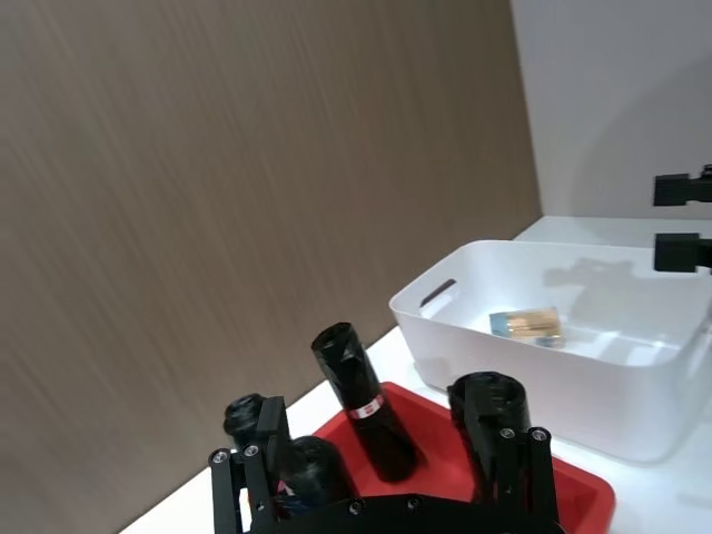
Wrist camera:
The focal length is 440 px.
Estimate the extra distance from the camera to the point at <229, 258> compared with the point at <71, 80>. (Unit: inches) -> 4.5 inches.
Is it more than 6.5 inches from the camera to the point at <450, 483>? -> yes
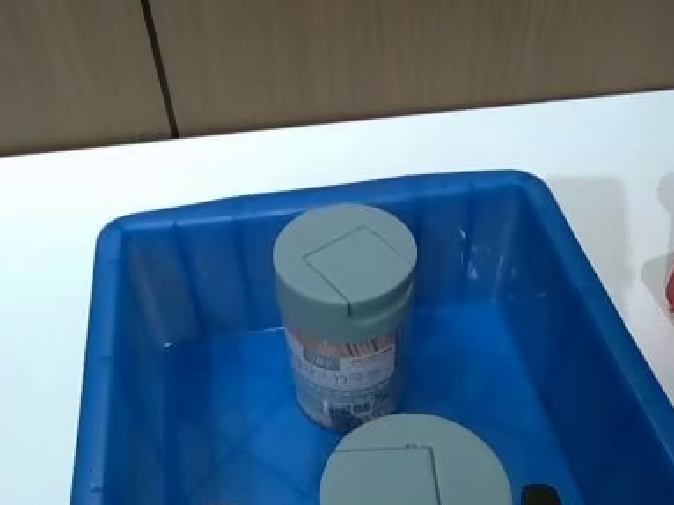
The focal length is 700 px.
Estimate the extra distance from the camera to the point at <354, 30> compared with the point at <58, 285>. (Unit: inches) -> 2.4 inches.
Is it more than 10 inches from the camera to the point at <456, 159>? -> yes
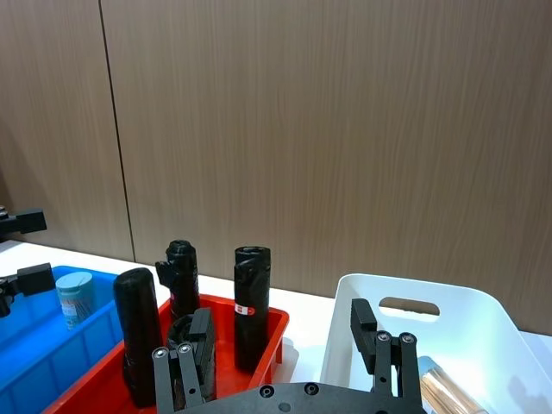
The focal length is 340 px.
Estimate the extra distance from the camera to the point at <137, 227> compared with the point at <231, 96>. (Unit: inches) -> 5.6 inches.
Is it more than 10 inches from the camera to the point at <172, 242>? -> yes
